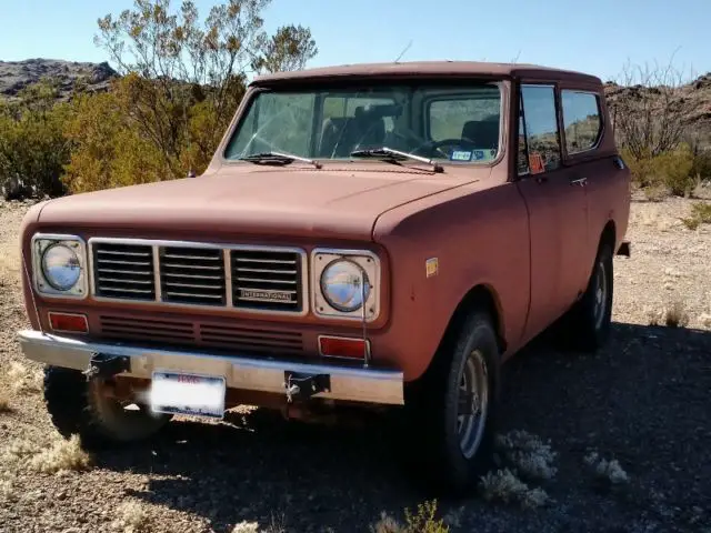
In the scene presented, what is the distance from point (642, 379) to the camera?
17.6 ft

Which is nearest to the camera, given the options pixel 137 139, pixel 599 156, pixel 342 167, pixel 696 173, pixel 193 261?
pixel 193 261

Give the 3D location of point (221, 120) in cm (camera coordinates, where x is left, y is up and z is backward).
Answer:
(199, 217, -1273)

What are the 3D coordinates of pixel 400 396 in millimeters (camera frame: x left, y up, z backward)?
(-158, -459, -3010)

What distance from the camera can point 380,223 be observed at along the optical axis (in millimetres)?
3018

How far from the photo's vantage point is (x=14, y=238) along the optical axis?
11.2 meters

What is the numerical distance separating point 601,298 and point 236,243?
366 cm

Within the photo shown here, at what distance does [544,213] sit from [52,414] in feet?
8.41

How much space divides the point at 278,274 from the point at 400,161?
1.28m

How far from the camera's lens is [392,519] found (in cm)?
330

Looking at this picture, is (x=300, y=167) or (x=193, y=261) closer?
(x=193, y=261)

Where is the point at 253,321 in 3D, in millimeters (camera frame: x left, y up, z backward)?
(383, -207, -3223)

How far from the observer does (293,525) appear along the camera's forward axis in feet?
11.1

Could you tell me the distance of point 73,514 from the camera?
3.49 metres

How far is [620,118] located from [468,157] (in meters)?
18.6

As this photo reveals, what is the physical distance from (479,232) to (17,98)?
43100mm

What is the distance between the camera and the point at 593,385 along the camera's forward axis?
17.1 feet

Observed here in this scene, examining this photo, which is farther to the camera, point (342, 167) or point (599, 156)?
point (599, 156)

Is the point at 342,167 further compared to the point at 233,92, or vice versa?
the point at 233,92

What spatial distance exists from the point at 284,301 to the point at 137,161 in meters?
9.23

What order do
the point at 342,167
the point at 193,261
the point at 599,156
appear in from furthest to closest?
the point at 599,156
the point at 342,167
the point at 193,261

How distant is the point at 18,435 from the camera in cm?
433

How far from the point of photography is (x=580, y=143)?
5473mm
